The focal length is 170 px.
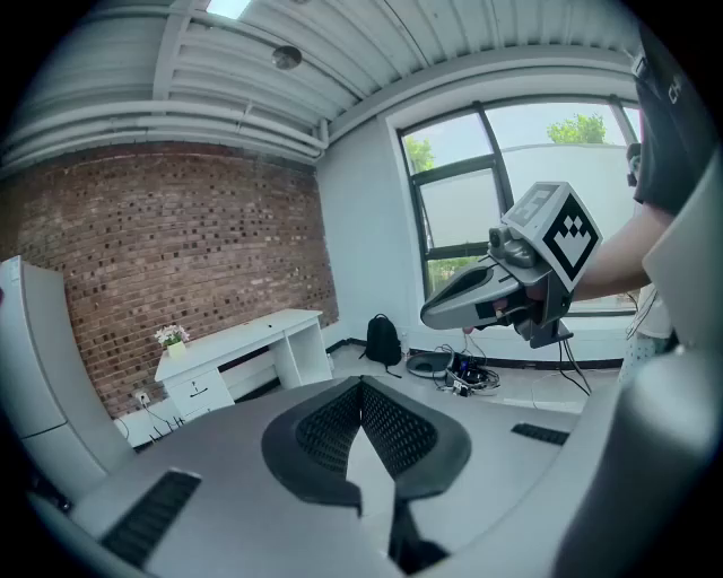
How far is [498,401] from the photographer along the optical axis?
36.52 inches

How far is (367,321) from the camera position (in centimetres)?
218.7

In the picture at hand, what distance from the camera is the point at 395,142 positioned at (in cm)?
153.9

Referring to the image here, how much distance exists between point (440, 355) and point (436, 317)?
66.23 inches

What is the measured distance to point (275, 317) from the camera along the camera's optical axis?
4.879 feet

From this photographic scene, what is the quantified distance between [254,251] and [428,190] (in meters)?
1.953

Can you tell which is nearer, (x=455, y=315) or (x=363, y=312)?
(x=455, y=315)

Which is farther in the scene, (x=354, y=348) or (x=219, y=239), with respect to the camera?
(x=354, y=348)

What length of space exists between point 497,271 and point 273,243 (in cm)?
195.3

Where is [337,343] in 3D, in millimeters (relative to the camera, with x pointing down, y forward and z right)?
(754, 2352, -335)

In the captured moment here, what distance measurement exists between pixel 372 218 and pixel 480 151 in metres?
1.373

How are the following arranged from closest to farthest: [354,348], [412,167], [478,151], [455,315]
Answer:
[455,315]
[478,151]
[412,167]
[354,348]

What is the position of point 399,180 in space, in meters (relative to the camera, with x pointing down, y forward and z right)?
(-1.139, 1.554, 0.395)

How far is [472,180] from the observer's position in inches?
54.31

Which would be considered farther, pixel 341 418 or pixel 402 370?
pixel 402 370

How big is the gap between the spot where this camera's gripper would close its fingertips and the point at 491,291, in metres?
0.127

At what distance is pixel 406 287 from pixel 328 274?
1082mm

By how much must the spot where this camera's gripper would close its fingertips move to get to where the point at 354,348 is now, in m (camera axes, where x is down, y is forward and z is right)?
(0.739, 2.168, -0.100)

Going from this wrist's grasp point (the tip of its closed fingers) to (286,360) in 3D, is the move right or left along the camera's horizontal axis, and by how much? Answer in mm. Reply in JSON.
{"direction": "left", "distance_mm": 635}

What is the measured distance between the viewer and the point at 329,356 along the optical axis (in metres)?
1.755

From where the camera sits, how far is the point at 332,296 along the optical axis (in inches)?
92.91

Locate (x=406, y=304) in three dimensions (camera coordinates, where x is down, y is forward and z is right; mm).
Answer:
(148, 1825, 493)

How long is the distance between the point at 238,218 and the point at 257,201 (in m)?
0.285

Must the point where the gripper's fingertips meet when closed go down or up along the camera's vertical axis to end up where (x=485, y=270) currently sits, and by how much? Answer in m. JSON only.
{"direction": "up", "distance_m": 0.076}

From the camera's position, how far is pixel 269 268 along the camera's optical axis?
5.446ft

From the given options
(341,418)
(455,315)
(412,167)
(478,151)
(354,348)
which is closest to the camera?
(341,418)

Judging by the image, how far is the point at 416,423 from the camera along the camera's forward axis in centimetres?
6.8
